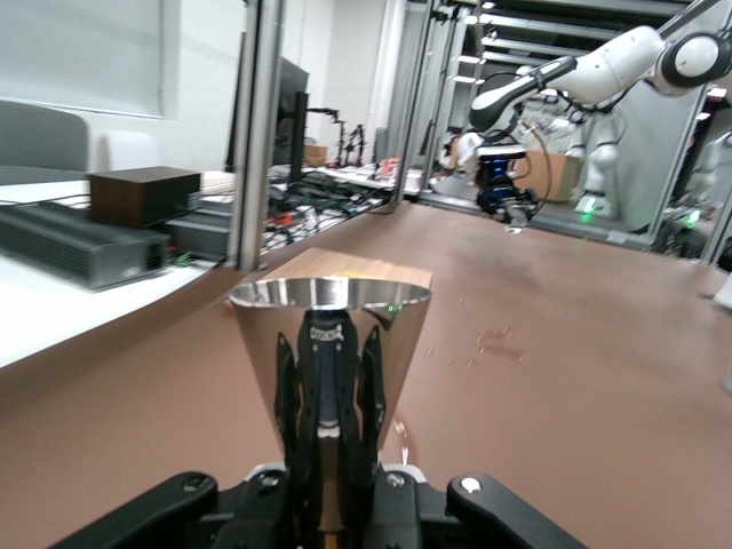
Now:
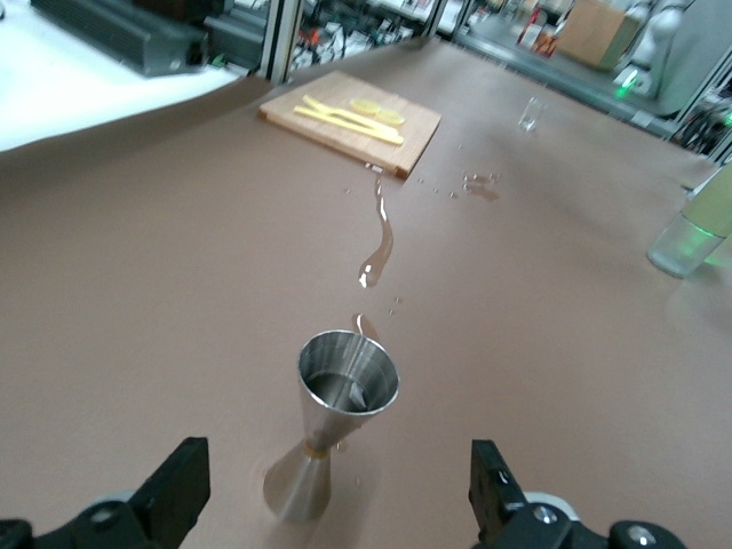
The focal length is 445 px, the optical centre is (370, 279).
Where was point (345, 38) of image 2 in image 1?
[318, 215]
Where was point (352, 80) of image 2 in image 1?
[330, 254]
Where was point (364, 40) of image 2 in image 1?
[336, 215]
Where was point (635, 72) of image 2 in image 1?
[593, 199]
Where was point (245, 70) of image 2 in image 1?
[212, 263]
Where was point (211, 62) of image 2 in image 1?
[174, 262]
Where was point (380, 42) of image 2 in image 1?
[353, 213]
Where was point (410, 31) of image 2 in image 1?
[379, 200]
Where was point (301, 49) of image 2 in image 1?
[273, 233]
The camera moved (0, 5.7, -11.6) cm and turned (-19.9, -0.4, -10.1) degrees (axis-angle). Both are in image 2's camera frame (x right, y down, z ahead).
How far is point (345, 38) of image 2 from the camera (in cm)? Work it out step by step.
Same point in image 1: (318, 215)
Lens distortion: small
Corrected for the turn = (318, 215) rotated by (19.9, 0.4, 10.1) degrees = (343, 33)
Disparity in y = 33 - 38 = -5 px, too small to triangulate
Estimated depth ≈ 120.8 cm
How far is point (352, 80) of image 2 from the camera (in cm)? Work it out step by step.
Same point in image 1: (330, 254)
Lens distortion: small
Corrected for the turn = (330, 254) rotated by (19.9, 0.4, 10.1) degrees = (350, 83)
Disparity in y = 83 - 80 = 3 px, too small to triangulate
Estimated depth ≈ 87.7 cm
